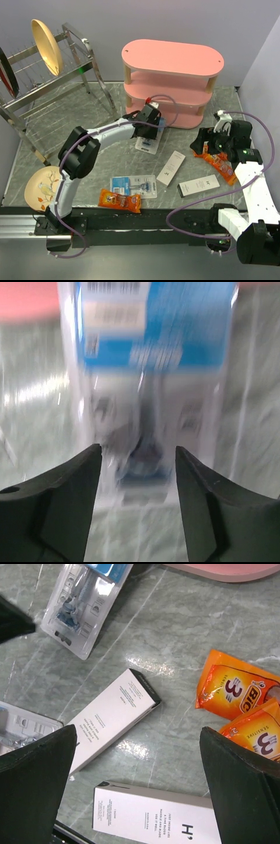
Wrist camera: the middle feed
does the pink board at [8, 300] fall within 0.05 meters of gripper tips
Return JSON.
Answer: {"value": false}
